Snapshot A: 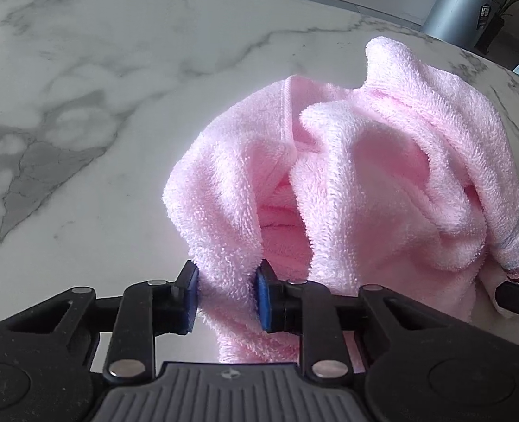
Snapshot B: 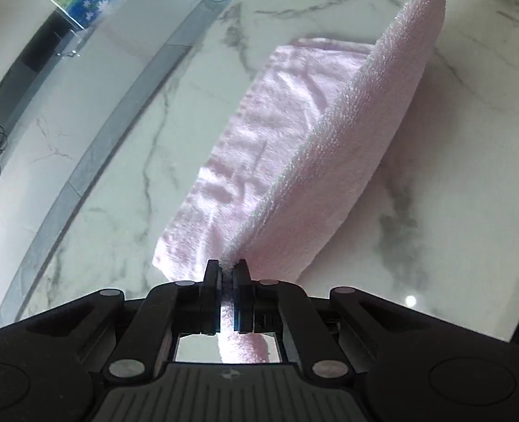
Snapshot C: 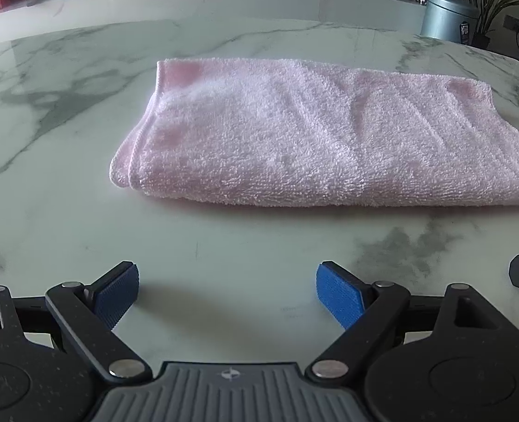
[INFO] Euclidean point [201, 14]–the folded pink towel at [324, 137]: 52.0 inches
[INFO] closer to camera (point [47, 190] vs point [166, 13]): Point [47, 190]
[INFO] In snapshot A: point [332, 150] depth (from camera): 5.4 inches
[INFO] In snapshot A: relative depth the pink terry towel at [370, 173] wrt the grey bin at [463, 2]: -32.5 inches
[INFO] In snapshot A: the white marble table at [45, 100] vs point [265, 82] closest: The white marble table at [45, 100]
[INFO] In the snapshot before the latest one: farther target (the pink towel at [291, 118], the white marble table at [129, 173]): The white marble table
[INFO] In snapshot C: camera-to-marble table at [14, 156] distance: 8.4 inches
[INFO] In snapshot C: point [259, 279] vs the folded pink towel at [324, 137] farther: The folded pink towel at [324, 137]
